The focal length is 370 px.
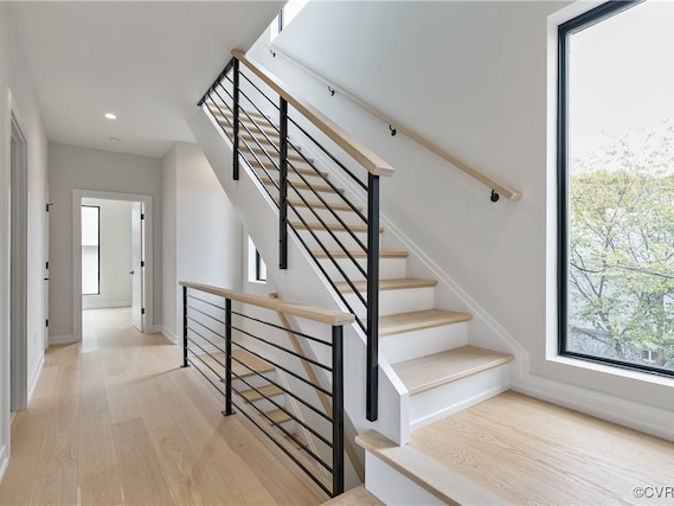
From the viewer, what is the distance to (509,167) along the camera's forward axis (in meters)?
2.19

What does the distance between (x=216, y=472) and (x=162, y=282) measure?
12.6 ft

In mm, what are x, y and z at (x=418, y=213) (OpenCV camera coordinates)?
(590, -284, 2709)

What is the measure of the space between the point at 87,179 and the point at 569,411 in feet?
18.3

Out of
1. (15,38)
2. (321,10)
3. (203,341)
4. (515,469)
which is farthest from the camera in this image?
(203,341)

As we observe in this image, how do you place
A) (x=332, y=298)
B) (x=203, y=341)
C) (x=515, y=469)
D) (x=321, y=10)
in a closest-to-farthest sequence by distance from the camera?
1. (x=515, y=469)
2. (x=332, y=298)
3. (x=321, y=10)
4. (x=203, y=341)

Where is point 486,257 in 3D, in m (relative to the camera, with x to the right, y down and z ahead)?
(0.91, 0.03, 2.29)

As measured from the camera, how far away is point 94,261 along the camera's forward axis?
307 inches

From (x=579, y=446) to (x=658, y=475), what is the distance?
0.24 metres

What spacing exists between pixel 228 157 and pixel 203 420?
76.3 inches

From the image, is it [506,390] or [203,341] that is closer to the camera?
[506,390]

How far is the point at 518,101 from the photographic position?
7.06 ft

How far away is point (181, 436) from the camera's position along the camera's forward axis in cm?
217

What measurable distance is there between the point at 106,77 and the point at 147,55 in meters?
0.58

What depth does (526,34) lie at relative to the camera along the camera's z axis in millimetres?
2117

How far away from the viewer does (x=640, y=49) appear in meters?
1.81

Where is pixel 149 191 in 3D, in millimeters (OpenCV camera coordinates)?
(-2673, -878, 5212)

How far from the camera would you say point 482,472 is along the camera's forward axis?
133 centimetres

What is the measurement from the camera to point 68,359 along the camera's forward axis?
3789 mm

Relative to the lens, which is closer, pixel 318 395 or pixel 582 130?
pixel 582 130

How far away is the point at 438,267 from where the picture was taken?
8.37 feet

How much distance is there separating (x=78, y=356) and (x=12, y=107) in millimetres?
2826
